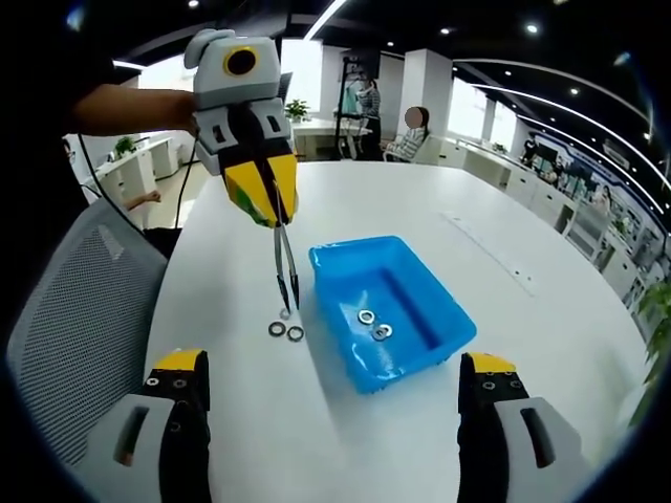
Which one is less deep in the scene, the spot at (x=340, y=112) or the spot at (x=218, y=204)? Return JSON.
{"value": "spot at (x=218, y=204)"}
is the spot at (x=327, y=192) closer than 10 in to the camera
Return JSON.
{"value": false}
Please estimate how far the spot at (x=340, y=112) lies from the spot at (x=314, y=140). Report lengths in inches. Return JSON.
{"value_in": 45.7}
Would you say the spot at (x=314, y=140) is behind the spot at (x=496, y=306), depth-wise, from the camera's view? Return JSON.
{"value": true}
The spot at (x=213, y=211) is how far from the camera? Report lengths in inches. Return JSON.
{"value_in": 16.7}
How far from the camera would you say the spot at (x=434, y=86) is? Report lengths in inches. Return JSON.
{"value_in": 119.0}
